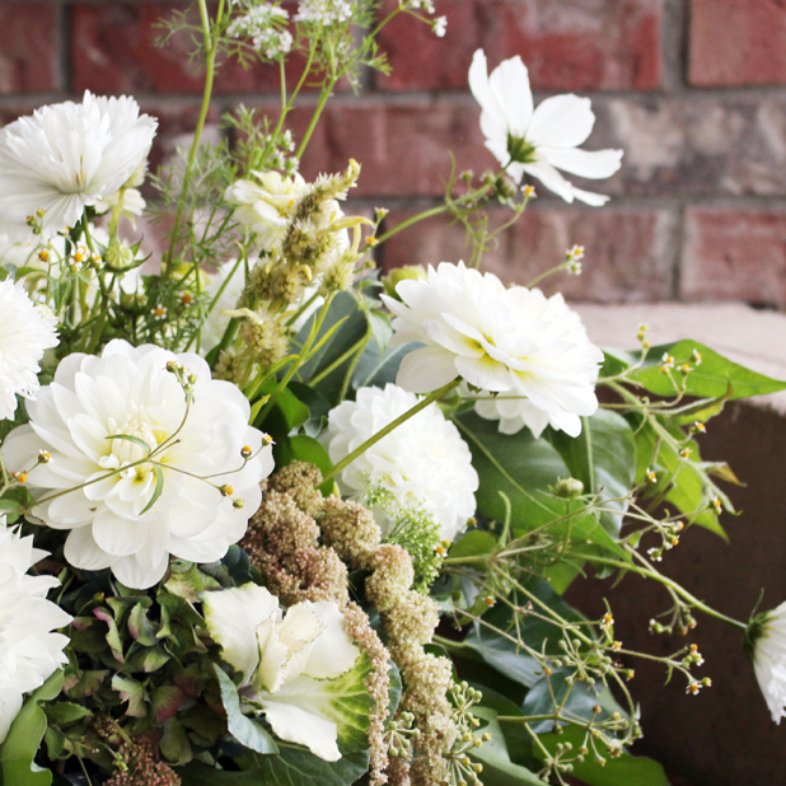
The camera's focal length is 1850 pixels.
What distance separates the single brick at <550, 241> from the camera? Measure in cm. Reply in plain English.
In camera coordinates, the single brick at <550, 241> has a depth of 133.7 cm.

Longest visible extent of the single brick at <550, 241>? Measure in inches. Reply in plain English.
The maximum extent of the single brick at <550, 241> is roughly 8.1 in.

